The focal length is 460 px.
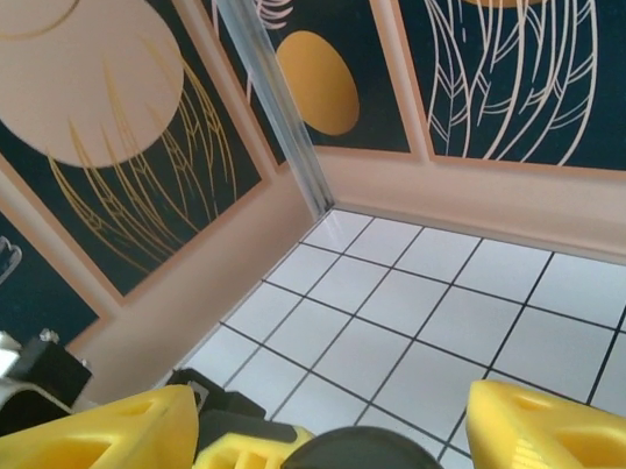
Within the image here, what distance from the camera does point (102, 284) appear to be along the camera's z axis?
2.195 feet

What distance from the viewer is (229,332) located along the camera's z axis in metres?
0.715

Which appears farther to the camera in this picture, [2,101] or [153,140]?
[153,140]

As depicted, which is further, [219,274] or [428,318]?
[219,274]

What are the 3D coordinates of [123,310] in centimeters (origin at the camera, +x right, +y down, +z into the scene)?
(-28.4, 11.4, 69.4)

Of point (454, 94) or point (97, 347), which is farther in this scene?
point (97, 347)

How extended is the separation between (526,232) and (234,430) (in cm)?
59.5

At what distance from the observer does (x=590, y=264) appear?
56.5cm

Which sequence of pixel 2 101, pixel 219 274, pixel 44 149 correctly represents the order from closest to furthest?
pixel 2 101, pixel 44 149, pixel 219 274

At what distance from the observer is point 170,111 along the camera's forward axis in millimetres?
694

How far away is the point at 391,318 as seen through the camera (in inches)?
24.37

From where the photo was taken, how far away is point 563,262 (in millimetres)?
583

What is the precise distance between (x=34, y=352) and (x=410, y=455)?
116 millimetres

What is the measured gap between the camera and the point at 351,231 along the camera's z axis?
80.0 cm

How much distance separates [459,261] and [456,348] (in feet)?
0.495

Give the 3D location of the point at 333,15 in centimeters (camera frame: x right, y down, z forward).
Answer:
(2.9, -30.3, 63.6)

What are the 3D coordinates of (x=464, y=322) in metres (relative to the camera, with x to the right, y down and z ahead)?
(0.190, 0.110, 0.569)

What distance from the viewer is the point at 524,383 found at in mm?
481

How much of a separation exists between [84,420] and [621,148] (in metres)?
0.579

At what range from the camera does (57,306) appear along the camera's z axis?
0.630 metres

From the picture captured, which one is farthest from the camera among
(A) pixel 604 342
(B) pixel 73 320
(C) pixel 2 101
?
(B) pixel 73 320

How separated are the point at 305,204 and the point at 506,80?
47.2 cm

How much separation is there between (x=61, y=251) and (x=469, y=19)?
1.942 ft
